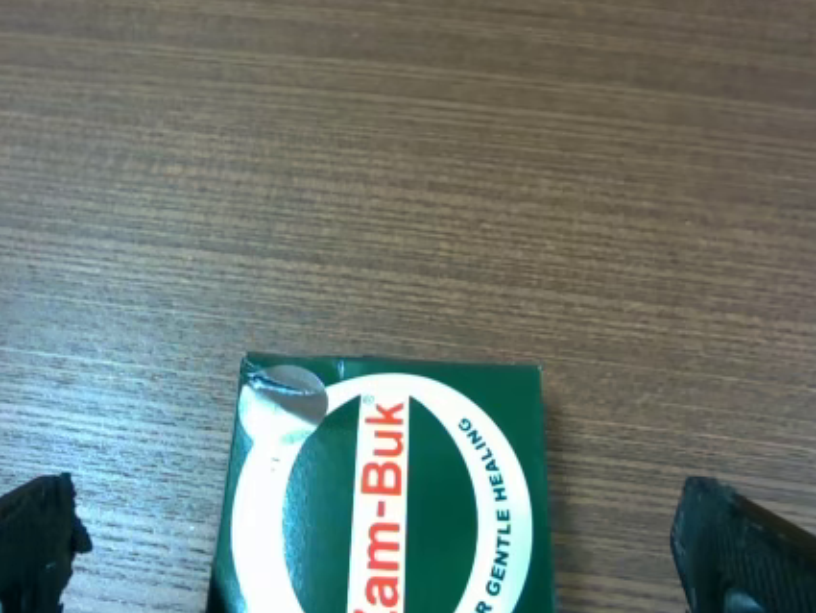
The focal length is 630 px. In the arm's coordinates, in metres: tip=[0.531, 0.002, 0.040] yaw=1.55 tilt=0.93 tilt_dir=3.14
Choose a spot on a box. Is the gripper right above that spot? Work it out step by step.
Box: at (384, 539)
Spot straight below the gripper: (375, 526)
Error right in the image ≈ 0.001 m
Error up in the image ≈ -0.002 m
Image right, in the arm's axes = (cos(yaw), sin(yaw)) = (cos(1.55), sin(1.55)) = (0.021, 1.000)
Image up, in the arm's axes = (-sin(yaw), cos(yaw)) = (-1.000, 0.021)
Move = error right × image right + error up × image up = 0.001 × (0.021, 1.000) + (-0.002) × (-1.000, 0.021) = (0.002, 0.001) m
New position = tip + move = (0.531, 0.002) + (0.002, 0.001) = (0.533, 0.003) m
Distance to move = √(0.002² + 0.001²) = 0.002 m
Lined up (within 0.02 m)? 0.002 < 0.02, so yes
